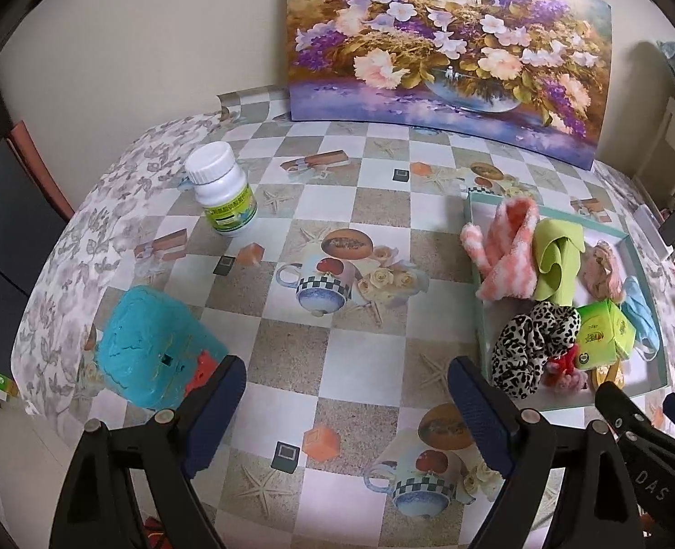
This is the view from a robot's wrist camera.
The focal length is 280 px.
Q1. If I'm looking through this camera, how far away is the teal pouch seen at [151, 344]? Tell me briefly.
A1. Around 153 millimeters.

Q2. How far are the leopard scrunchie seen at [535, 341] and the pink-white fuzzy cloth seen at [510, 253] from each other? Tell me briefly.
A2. roughly 79 millimeters

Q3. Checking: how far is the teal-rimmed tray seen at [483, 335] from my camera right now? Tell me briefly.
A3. Around 201 millimeters.

